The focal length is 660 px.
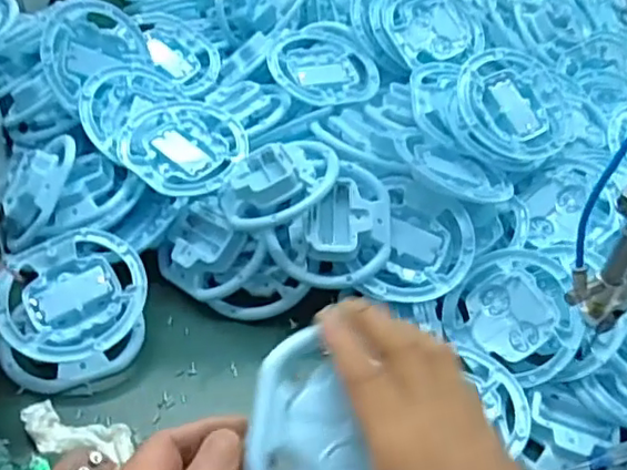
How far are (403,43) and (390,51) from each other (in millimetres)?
14

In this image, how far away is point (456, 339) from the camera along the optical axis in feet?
1.690

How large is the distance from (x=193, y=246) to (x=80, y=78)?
0.598 ft

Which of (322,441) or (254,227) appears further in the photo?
(254,227)

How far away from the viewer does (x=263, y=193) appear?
1.665 ft

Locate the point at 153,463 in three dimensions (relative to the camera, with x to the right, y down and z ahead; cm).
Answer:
(-6.8, 9.7, 27.9)

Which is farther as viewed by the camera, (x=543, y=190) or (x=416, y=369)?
(x=543, y=190)

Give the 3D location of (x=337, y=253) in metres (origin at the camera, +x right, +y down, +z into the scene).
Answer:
(0.018, 0.014, 0.496)

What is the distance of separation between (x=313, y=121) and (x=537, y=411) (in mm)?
297

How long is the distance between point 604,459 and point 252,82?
0.425m

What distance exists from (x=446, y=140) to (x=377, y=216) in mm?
102

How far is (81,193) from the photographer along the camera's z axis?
1.757 feet

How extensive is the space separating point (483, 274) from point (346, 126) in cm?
17.1

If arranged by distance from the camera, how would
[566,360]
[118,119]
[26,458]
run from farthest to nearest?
[118,119] → [566,360] → [26,458]

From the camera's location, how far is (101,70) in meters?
0.579

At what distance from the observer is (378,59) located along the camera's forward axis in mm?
640

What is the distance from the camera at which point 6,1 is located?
711 millimetres

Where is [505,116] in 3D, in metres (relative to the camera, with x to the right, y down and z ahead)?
(0.164, -0.101, 0.561)

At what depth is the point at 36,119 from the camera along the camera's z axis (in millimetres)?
617

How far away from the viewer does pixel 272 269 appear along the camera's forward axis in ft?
1.718

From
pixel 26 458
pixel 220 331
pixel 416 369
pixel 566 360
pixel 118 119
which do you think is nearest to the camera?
pixel 416 369

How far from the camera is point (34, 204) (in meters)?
0.525
